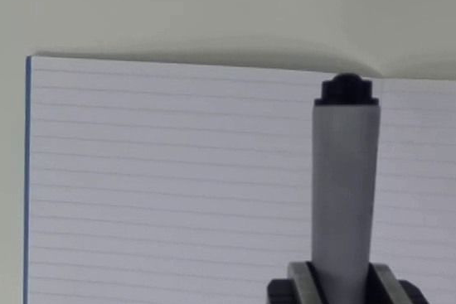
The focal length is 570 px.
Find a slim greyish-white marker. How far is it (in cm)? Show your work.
Position in the image: (345, 108)
Opposite edges: (311, 220), (372, 223)
Span in pixels = √((372 − 311)² + (223 − 220)²) = 61 px
Physical span ≈ 1.6 cm
Distance from the camera = focal length × physical span / span in pixels = 570 × 1.6 / 61 = 15.0 cm
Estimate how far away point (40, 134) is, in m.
0.28
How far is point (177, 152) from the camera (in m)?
0.28
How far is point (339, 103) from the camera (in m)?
0.14
